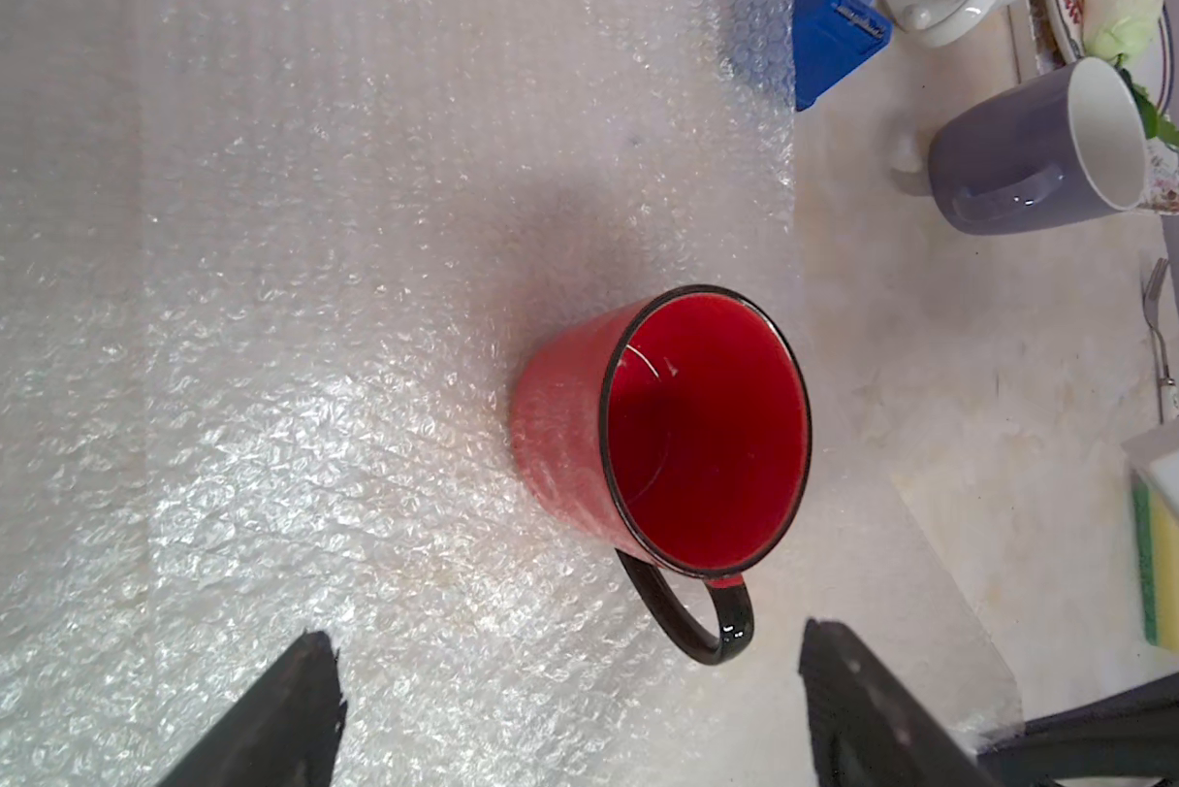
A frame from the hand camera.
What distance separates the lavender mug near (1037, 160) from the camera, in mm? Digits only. 364
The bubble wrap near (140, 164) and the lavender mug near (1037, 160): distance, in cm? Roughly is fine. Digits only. 44
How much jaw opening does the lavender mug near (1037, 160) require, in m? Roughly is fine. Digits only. 0.08
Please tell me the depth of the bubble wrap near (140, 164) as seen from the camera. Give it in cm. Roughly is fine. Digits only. 22
